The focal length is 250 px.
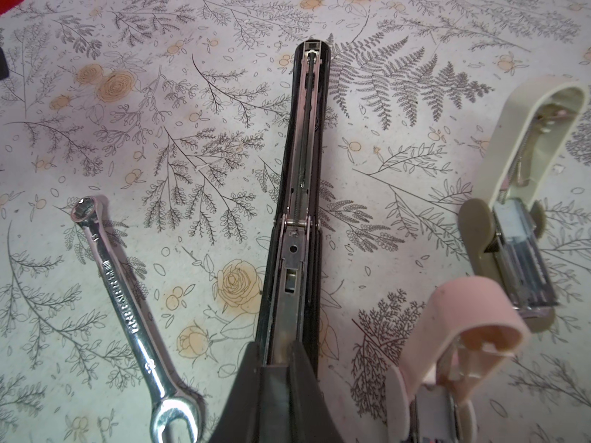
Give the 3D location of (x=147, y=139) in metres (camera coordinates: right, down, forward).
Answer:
(-0.124, -0.065, 0.197)

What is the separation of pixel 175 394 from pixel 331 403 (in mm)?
81

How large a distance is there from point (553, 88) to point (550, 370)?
122 mm

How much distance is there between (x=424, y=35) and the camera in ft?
0.741

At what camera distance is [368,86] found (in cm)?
20.7

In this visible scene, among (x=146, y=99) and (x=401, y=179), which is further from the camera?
(x=146, y=99)

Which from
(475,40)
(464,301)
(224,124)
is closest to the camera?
(464,301)

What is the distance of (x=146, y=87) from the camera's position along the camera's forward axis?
220 mm

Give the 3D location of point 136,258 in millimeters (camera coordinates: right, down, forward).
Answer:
(-108, 23, 161)

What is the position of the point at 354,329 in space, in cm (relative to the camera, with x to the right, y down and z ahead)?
(3.2, 5.5, 14.2)

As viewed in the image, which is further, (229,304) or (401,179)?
(401,179)

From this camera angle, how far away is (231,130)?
19.7cm

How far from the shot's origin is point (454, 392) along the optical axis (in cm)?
10.9

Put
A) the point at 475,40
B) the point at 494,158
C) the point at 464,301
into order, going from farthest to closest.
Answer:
the point at 475,40
the point at 494,158
the point at 464,301

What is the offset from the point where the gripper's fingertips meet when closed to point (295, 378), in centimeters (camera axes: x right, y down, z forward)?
(0.8, -0.5, -2.1)

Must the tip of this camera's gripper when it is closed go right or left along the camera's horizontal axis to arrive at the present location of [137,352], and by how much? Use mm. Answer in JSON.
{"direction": "left", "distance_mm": 80}

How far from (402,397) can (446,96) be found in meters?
0.196

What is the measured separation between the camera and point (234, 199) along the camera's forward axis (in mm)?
174

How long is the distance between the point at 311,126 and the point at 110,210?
156mm

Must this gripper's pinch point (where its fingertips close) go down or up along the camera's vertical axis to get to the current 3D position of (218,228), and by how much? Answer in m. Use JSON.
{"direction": "up", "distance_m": 0.044}

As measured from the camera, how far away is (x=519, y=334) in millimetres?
77

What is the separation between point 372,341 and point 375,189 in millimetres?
88

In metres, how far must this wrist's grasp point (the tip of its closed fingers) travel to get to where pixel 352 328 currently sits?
0.062

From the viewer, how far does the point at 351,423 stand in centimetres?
12.7

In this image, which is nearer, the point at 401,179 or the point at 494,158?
the point at 494,158

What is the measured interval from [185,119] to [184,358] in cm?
17.1

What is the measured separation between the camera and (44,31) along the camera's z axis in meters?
0.262
